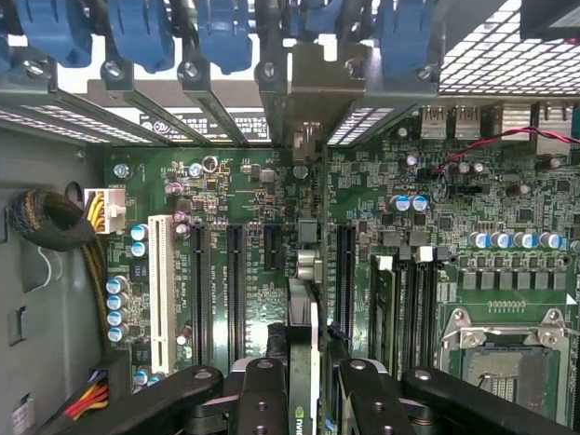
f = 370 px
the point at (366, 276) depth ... 20.9cm
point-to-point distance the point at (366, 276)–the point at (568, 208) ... 12.2cm
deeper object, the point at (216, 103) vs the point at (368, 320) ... the point at (368, 320)
